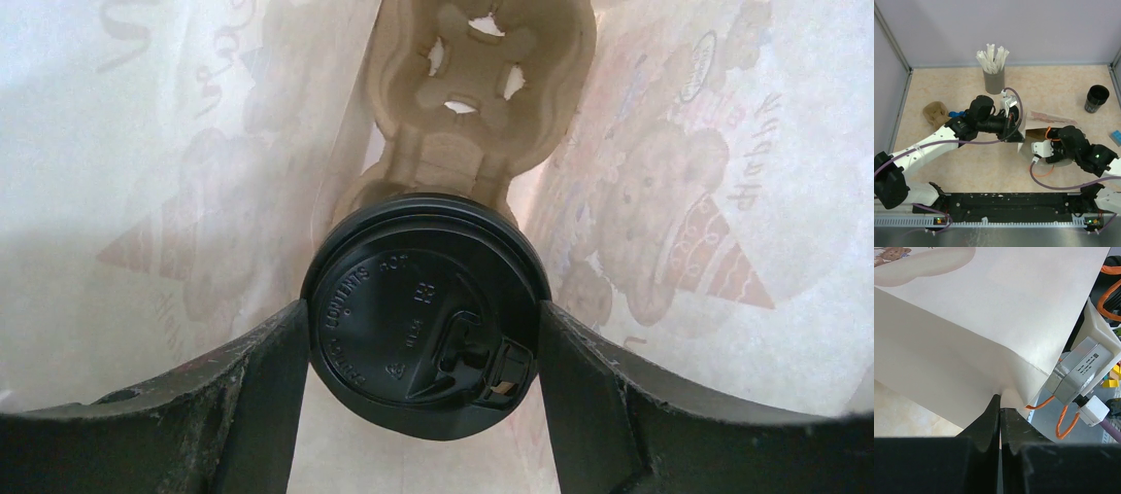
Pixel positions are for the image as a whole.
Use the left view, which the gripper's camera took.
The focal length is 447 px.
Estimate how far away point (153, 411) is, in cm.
6.3
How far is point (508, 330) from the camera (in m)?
0.14
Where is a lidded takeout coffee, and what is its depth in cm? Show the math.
Position in the image: (423, 308)
Edges: (403, 433), (441, 195)
Size in pixels = √((441 - 403)² + (433 - 195)²) = 241 px
Actual size ≈ 8.0 cm
Depth = focal length × actual size / size in pixels = 447 × 8.0 / 241 = 14.8 cm
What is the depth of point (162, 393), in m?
0.07
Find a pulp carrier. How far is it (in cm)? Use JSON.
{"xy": [480, 93], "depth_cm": 19.5}
